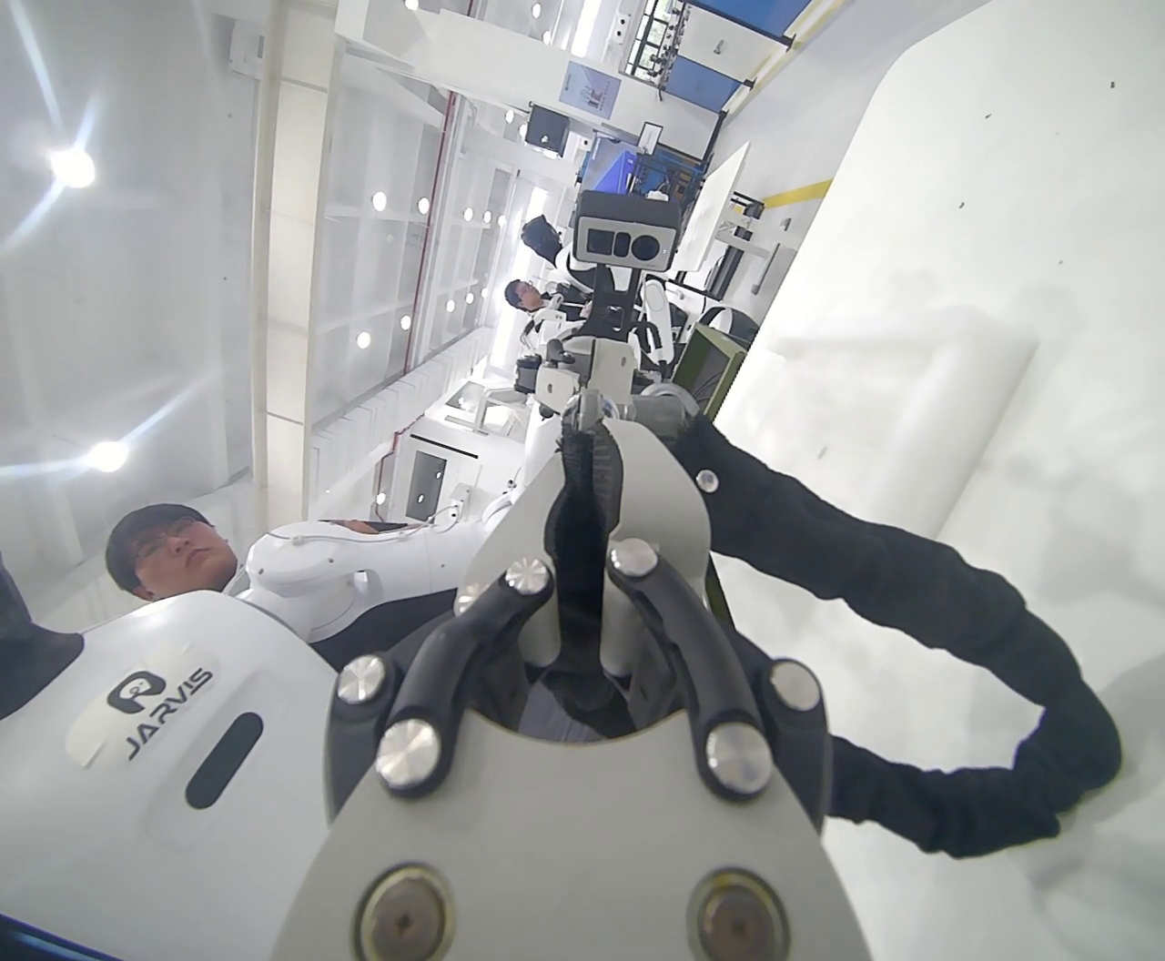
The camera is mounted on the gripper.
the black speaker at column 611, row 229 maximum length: 6.4 cm
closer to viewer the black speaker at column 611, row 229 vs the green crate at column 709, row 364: the black speaker
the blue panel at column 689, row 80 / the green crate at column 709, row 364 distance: 552.1 cm
